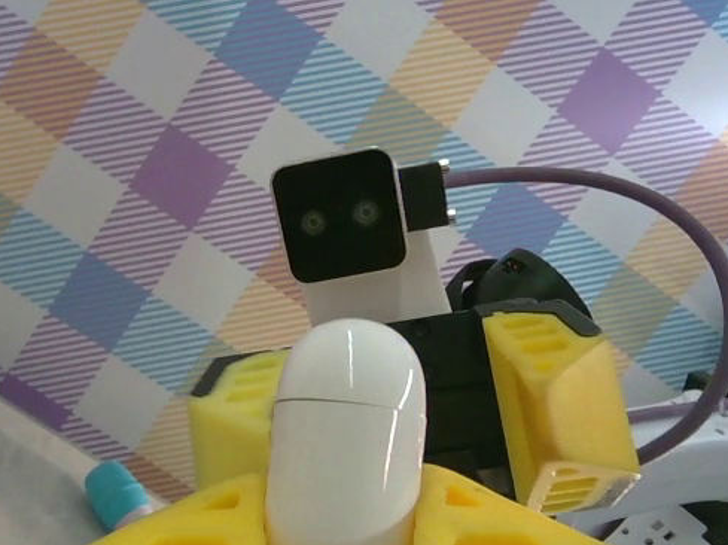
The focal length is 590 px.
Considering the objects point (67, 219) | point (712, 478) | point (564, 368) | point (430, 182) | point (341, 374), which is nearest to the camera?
point (341, 374)

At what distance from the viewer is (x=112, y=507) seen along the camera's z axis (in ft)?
1.678

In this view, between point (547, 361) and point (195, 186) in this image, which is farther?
point (195, 186)

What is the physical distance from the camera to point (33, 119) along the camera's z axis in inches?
25.07

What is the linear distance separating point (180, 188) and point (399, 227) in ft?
1.695

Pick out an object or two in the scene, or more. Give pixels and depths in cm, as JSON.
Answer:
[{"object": "white charging case", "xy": [346, 480], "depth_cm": 7.0}]

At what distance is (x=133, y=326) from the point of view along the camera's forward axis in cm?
67.2

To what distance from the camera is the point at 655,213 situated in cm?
71.8

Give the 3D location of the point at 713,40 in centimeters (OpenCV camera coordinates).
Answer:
(40.4, -26.7, 69.8)

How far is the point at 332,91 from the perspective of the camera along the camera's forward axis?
66.5cm

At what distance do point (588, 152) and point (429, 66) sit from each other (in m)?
0.213

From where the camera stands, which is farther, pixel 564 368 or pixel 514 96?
pixel 514 96

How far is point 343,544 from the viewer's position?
6.8 centimetres

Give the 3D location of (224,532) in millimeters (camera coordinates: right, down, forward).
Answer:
(-17, 31, 68)

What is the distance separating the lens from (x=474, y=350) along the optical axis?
192 millimetres

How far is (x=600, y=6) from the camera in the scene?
681 mm

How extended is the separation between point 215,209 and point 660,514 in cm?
51.8
